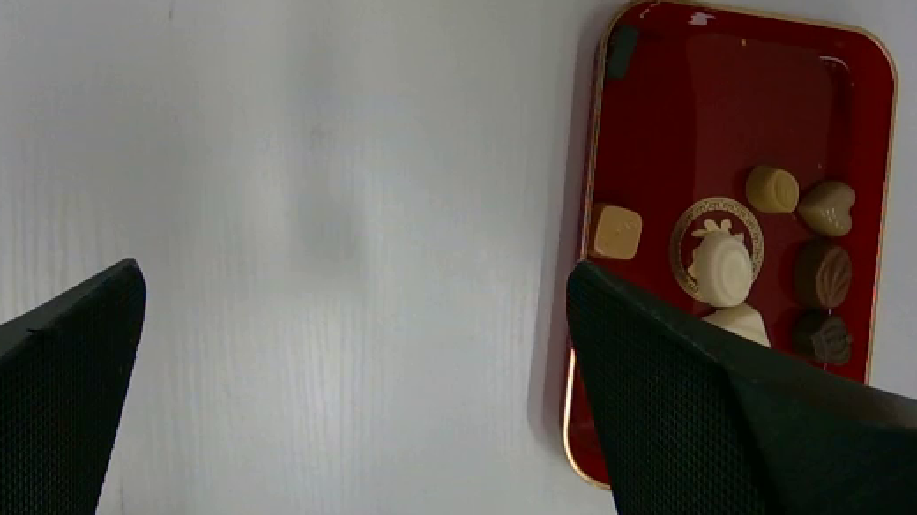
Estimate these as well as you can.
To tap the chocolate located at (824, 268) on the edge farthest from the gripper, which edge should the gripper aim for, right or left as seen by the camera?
Right

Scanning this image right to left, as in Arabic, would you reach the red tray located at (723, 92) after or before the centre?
Before

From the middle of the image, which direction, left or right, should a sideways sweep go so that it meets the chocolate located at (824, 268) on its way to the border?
Right

